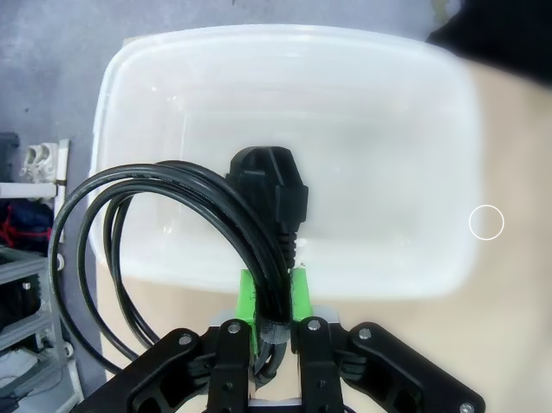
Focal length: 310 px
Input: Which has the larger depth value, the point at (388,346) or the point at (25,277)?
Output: The point at (25,277).
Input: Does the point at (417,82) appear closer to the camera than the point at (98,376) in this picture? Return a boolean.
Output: True
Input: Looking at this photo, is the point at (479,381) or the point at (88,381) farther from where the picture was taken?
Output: The point at (88,381).
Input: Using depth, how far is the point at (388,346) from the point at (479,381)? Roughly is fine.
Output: Approximately 0.41 metres.
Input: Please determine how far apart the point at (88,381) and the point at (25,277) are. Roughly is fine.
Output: Approximately 0.71 metres.
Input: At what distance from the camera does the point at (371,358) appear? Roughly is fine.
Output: Approximately 0.09 metres.
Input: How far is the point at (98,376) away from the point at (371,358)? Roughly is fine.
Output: Approximately 1.78 metres.
